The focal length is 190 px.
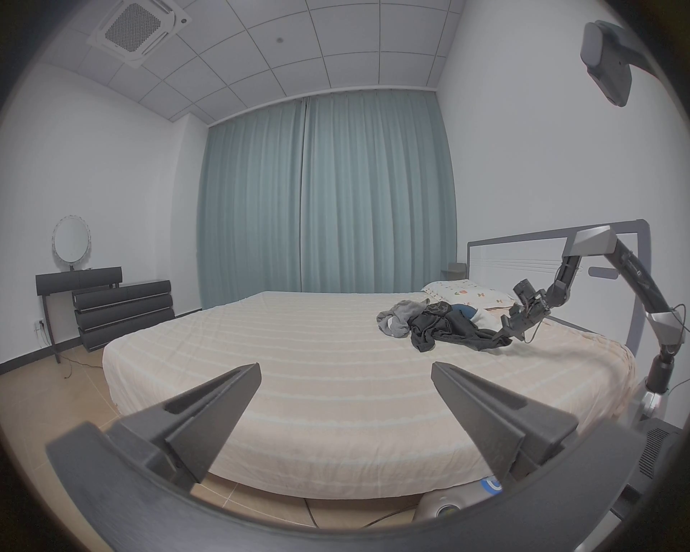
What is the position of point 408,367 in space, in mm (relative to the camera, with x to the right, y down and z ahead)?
(185, 263, 483)

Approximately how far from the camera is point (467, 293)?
3.291 feet

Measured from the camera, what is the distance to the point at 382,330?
759mm

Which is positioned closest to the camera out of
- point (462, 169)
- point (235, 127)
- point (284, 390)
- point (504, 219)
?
point (284, 390)

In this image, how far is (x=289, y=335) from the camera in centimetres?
72.1

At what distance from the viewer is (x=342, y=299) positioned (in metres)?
1.419

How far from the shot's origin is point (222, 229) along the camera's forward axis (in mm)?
2101

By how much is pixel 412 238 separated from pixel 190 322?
6.389ft

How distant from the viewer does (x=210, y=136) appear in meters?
2.027

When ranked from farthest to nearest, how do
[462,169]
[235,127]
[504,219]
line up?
1. [235,127]
2. [462,169]
3. [504,219]

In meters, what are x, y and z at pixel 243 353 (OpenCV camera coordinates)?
(-0.336, 0.262, 0.548)

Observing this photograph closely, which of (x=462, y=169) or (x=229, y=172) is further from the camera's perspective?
(x=229, y=172)

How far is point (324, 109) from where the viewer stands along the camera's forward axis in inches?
71.14

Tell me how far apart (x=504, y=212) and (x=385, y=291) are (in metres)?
1.281

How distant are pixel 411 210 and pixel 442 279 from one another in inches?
32.07

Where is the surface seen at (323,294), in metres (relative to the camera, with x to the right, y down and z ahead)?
(-0.182, 0.170, 1.631)

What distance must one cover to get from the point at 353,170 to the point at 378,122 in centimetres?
71.8

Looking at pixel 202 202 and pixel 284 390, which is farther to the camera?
pixel 202 202

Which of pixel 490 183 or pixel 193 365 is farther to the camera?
pixel 490 183

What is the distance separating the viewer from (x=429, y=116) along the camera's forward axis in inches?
65.61

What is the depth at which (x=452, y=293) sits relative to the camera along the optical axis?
3.456 feet

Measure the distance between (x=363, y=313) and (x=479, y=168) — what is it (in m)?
1.524

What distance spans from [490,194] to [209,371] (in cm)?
189.1
